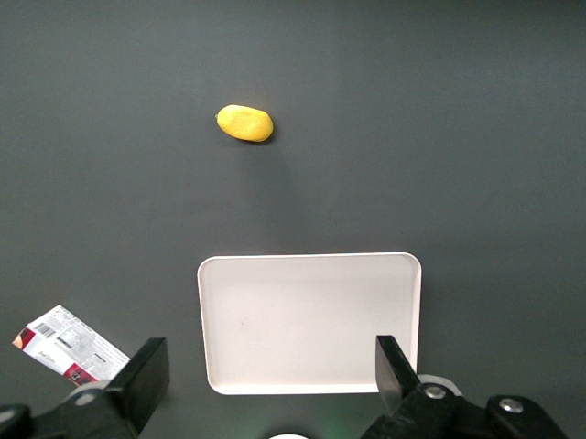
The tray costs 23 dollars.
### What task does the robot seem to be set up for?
It seems to be set up to pick up items and put them in the tray.

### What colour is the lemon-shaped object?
Yellow

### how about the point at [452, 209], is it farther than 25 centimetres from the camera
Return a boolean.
True

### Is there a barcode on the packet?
Yes, there is a barcode printed on the packet.

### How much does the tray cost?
23 dollars

